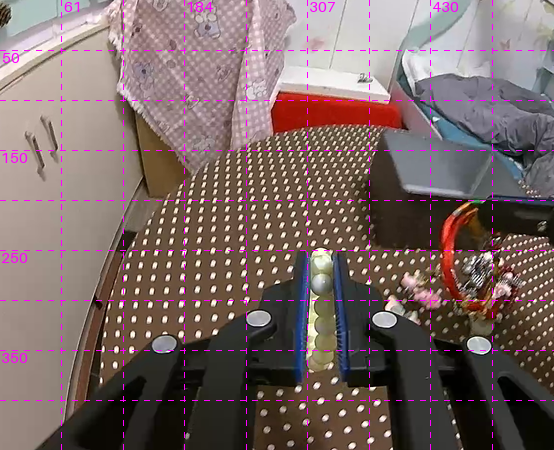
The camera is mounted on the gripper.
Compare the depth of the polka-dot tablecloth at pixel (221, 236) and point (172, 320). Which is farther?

polka-dot tablecloth at pixel (221, 236)

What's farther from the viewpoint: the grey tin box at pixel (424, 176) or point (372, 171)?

point (372, 171)

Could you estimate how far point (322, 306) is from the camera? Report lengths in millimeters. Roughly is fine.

109

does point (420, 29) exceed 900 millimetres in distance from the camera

Yes.

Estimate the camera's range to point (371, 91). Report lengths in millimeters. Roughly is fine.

1352

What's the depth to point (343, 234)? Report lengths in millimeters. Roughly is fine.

267

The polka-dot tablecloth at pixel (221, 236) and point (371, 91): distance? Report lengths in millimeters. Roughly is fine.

1379

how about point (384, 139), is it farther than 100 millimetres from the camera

Yes.

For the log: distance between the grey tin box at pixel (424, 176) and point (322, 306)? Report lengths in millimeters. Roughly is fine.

169

